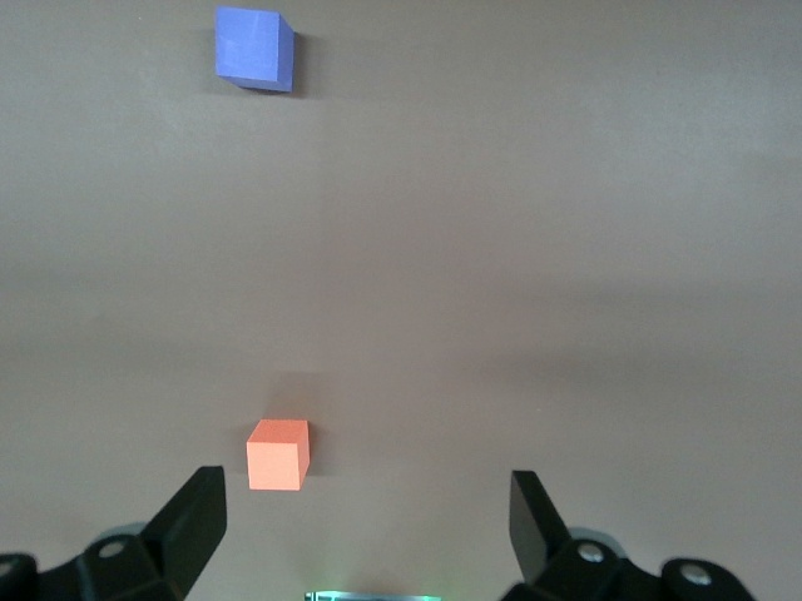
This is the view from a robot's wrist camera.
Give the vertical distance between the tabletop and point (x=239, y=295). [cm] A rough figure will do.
Its height is 0 centimeters.

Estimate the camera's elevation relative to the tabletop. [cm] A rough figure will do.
It's 56 centimeters up.

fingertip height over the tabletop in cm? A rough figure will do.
I'd estimate 42 centimeters.

